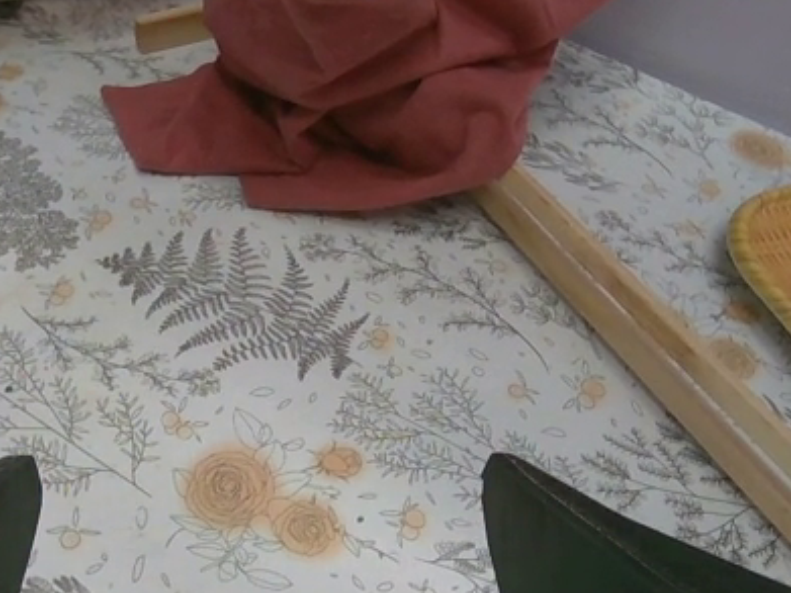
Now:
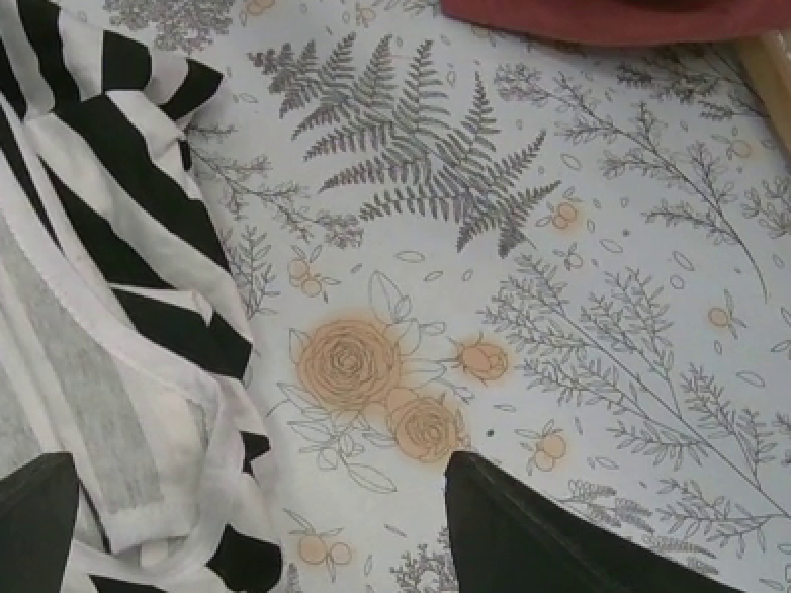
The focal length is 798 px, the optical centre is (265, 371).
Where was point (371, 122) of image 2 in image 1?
[208, 295]
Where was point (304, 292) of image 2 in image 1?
[179, 437]
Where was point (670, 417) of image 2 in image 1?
hidden
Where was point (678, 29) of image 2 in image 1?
[426, 188]
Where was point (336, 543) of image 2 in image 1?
out of view
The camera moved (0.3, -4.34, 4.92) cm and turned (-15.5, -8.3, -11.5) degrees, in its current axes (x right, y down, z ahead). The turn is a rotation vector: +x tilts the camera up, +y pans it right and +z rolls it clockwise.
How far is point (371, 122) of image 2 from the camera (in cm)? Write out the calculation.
In image 1: (208, 295)
Lens distortion: small
Corrected for the turn = (208, 295) rotated by (15.5, 8.3, 11.5) degrees = (364, 68)
Shift in y = 68 - 122 = -54 px
Pixels from centre = 68 - 371 = -303 px
Depth = (focal length · move down - pixels from centre · move ahead) / shift = (798 · (-4.34) - (-303) · 4.92) / (-54) = (-3463.32 - (-1490.76)) / (-54) = -1972.56 / (-54) = 36.5 cm
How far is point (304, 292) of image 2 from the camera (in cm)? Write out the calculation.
In image 1: (179, 437)
Lens distortion: small
Corrected for the turn = (179, 437) rotated by (15.5, 8.3, 11.5) degrees = (305, 213)
Shift in y = 213 - 292 = -79 px
Pixels from centre = 213 - 371 = -158 px
Depth = (focal length · move down - pixels from centre · move ahead) / shift = (798 · (-4.34) - (-158) · 4.92) / (-79) = (-3463.32 - (-777.36)) / (-79) = -2685.96 / (-79) = 34.0 cm
